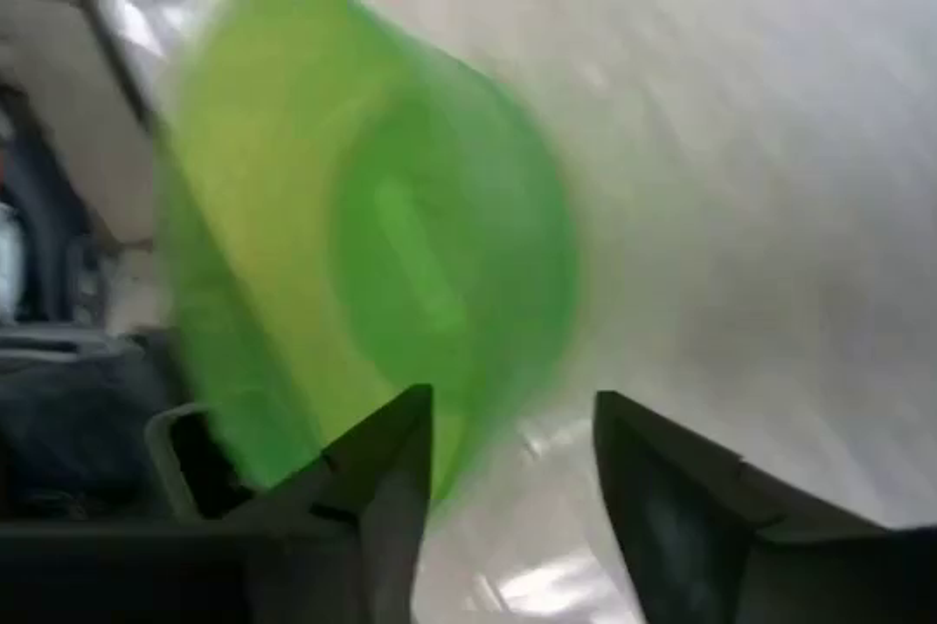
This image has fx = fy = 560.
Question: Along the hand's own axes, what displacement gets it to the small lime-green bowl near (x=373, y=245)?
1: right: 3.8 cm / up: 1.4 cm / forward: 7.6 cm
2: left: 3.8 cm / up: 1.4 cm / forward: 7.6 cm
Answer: 2

